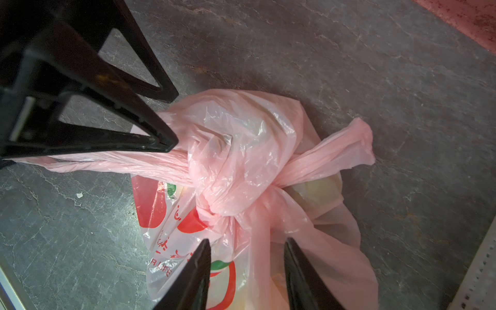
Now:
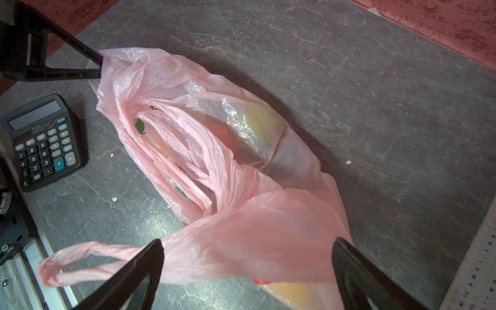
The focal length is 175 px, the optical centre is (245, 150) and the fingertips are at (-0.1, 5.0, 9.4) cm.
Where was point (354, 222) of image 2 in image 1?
[363, 222]
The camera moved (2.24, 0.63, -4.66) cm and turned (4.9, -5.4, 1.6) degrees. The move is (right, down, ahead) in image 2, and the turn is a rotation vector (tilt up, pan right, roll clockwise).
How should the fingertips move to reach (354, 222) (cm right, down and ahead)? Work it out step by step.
Match in image 1: (363, 222)
Lens distortion: small
With the camera's turn undone = (363, 222) rotated by (-4.9, 5.4, -1.6) degrees = (397, 242)
Parallax in x = 397 − 354 = 43 px
Pixels from centre = 397 − 245 = 152 px
Depth = (focal length × move right − pixels from centre × move ahead) ÷ parallax = (175 × 2.24 − 152 × (-4.66)) ÷ 43 = (392 − (-708.32)) ÷ 43 = 1100.32 ÷ 43 = 25.6 cm
Right of the camera ≈ 16.1 cm
Down from the camera ≈ 9.9 cm
Offset = (right, down, depth) − fingertips = (16.1, 9.9, 25.6) − (-0.1, 5.0, 9.4) = (16.2, 4.9, 16.2) cm
Between the fingers? no
